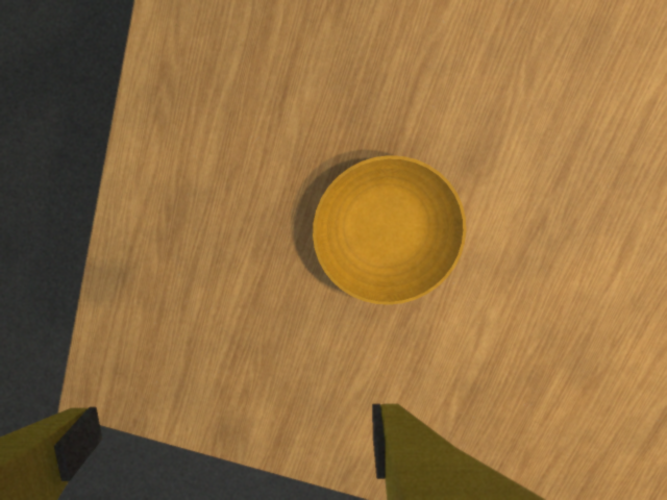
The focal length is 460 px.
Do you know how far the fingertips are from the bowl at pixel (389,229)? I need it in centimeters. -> Estimated at 33.0 centimeters.
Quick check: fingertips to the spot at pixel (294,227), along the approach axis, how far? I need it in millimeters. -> The spot at pixel (294,227): 324 millimeters.
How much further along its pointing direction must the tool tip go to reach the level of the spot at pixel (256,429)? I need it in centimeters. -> About 32.7 centimeters, forward only.
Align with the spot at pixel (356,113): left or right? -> Looks like right.
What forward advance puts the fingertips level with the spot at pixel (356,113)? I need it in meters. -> Roughly 0.323 meters.
